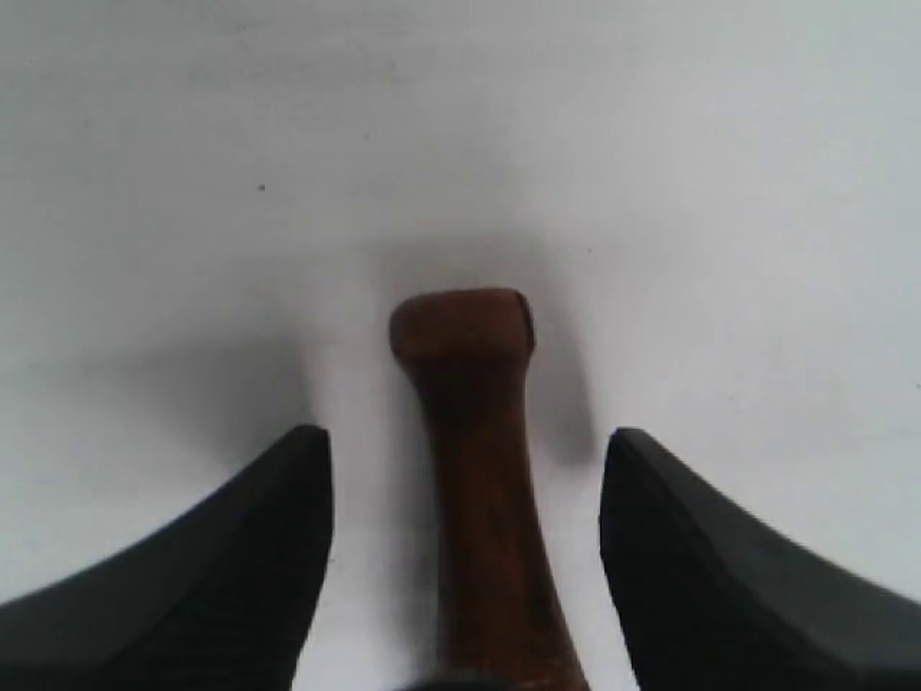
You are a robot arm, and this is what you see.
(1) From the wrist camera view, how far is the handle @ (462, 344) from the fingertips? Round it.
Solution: approx. 1 inch
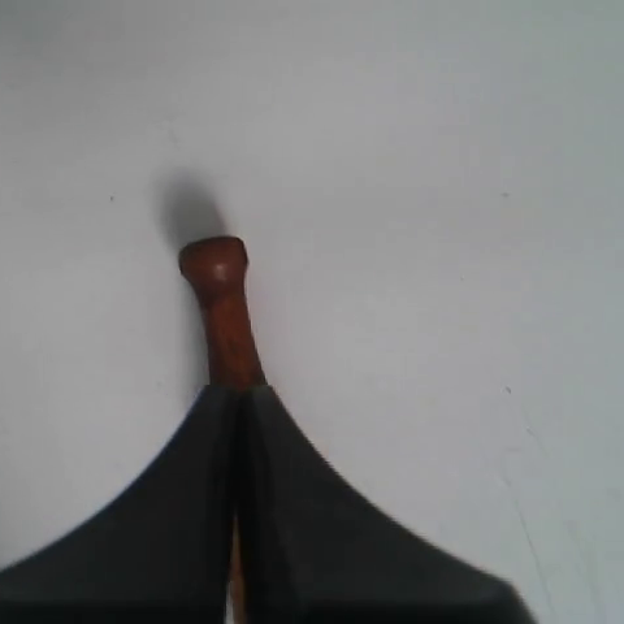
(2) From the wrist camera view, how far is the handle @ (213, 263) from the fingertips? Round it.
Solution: approx. 4 inches
